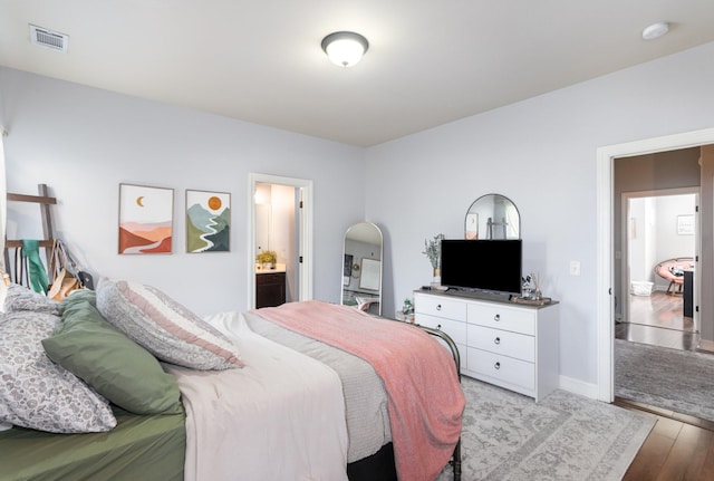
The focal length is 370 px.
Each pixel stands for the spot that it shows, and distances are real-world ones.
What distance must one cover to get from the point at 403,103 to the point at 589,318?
2548 millimetres

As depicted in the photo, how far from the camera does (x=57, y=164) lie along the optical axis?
3096 mm

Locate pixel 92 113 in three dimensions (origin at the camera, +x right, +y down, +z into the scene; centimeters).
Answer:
(-234, -112, 324)

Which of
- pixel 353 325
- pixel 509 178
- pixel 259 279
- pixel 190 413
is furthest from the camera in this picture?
pixel 259 279

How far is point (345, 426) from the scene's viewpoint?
4.87 feet

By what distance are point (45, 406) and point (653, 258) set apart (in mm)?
11342

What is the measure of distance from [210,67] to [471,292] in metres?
3.05

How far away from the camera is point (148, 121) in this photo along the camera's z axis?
353cm

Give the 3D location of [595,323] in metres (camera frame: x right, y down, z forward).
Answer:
(1.99, 0.69, 3.08)

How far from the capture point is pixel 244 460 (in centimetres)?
125

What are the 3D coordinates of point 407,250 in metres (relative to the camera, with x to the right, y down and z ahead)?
(0.65, 0.13, 4.71)

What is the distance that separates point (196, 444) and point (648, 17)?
3198 mm

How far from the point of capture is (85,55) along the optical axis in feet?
8.76

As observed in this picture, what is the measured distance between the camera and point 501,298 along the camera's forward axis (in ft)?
11.0

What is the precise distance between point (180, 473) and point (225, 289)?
3.01m

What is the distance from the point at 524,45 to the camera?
253cm

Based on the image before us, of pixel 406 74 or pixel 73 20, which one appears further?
pixel 406 74

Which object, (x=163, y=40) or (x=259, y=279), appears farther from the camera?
(x=259, y=279)

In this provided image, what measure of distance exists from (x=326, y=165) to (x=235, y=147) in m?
1.23

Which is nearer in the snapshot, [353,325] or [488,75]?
[353,325]

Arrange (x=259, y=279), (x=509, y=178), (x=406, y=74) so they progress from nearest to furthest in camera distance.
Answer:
(x=406, y=74) < (x=509, y=178) < (x=259, y=279)

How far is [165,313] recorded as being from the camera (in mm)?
1524

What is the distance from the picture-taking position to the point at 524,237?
11.7 feet
